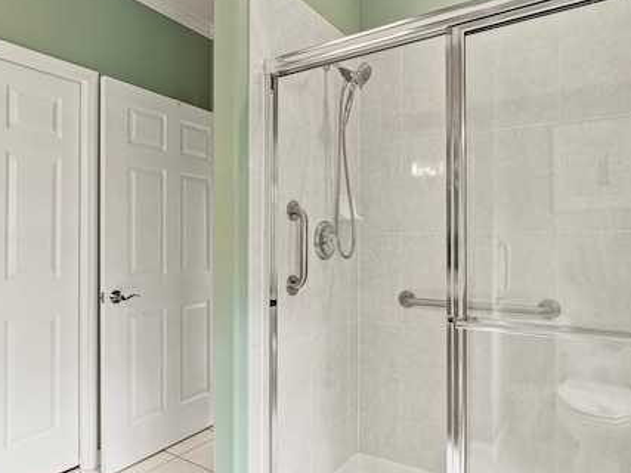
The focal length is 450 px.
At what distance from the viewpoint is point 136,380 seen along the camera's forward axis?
2421 mm

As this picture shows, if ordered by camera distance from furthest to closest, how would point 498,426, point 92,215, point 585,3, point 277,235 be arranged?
point 92,215
point 277,235
point 498,426
point 585,3

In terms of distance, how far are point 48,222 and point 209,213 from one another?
3.08 ft

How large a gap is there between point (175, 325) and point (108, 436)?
652mm

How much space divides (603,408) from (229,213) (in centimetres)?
141

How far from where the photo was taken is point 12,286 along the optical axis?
2051 mm

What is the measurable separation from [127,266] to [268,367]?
43.0 inches

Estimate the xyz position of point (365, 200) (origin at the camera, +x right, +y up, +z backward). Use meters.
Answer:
(0.23, 0.17, -2.06)

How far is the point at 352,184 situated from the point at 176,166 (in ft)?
3.88

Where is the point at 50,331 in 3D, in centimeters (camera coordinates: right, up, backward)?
(-131, -47, -220)

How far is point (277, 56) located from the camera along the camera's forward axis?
1768mm

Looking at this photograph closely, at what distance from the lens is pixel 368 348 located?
218 centimetres

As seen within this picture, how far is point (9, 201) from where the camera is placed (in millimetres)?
2028

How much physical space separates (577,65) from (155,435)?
8.60 ft

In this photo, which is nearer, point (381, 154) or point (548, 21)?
point (548, 21)

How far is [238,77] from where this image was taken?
1.66 meters

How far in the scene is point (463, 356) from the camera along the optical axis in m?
1.44

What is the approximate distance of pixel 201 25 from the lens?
2.92 m

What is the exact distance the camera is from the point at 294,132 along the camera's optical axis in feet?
6.03

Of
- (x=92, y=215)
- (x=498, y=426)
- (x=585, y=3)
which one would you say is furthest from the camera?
(x=92, y=215)

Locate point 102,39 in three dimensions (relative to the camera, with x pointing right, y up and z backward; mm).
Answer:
(-1140, 1058, -2385)

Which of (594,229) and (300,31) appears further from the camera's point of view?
(300,31)

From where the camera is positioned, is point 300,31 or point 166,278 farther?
point 166,278
